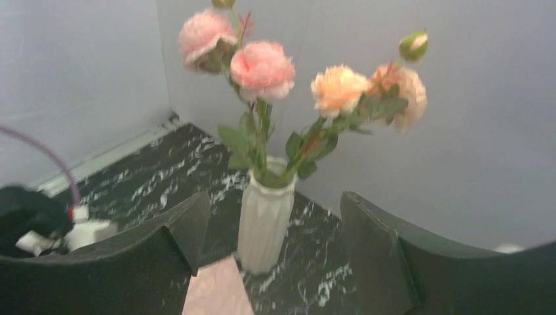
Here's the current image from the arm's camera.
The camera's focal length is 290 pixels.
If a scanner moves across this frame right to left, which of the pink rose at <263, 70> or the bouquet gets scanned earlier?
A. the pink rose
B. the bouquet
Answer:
B
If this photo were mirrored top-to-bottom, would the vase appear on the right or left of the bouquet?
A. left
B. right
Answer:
A
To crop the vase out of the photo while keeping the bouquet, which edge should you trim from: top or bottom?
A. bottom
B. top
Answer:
A
